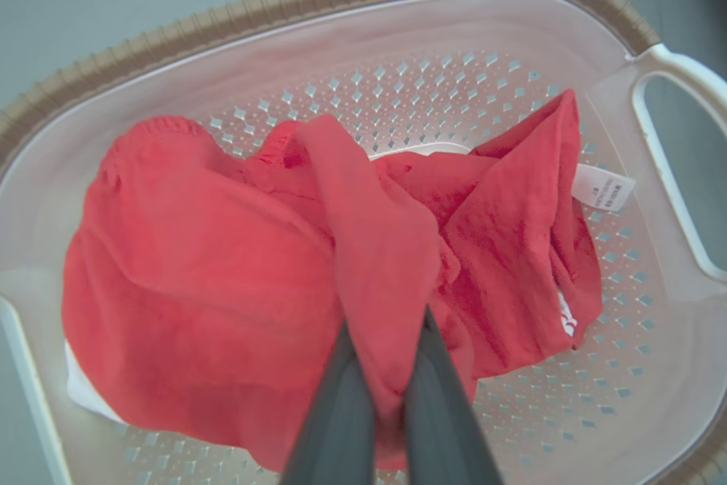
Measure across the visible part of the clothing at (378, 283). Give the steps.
Real span ~ 26.6 cm
Opposite edges: (62, 304), (598, 270)
Span in the image = sqrt((598 - 62)**2 + (304 - 270)**2) = 537 px
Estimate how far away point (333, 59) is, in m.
0.17
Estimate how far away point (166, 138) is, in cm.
13.3
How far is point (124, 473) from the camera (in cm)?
14.9
